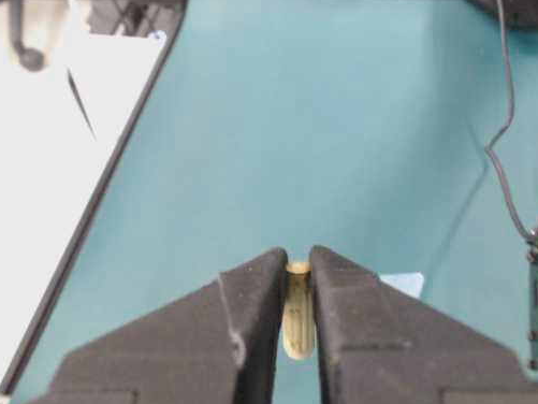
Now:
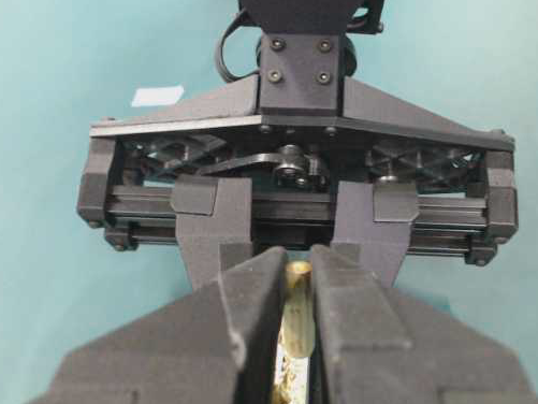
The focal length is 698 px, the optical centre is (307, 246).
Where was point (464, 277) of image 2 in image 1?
out of view
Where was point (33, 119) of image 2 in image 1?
hidden
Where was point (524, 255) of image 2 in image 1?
out of view
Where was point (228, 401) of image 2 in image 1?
on the gripper
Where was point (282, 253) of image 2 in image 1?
on the gripper
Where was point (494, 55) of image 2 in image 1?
out of view
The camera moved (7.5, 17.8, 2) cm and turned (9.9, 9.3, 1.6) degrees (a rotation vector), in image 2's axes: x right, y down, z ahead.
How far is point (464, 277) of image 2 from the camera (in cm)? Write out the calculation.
In image 1: out of view, so can't triangulate
Estimated depth: about 29.6 cm
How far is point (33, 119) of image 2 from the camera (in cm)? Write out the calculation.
In image 1: hidden, so can't triangulate
Estimated depth: about 38.3 cm
